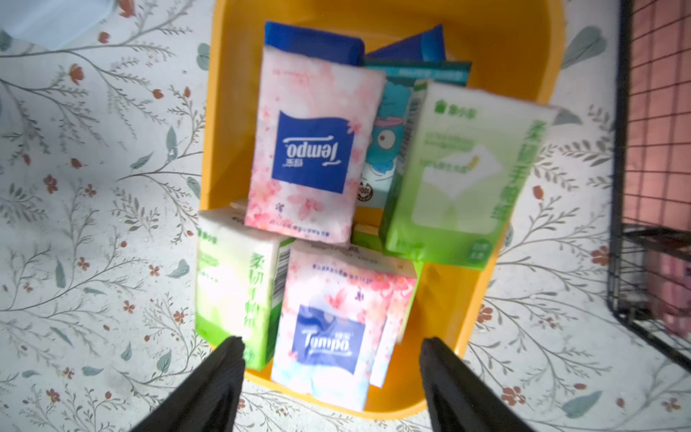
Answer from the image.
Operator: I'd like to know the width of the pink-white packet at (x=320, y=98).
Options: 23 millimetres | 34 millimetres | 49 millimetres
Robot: 49 millimetres
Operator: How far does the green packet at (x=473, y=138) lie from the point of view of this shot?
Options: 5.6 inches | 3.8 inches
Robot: 3.8 inches
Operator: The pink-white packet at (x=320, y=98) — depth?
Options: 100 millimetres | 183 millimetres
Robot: 100 millimetres
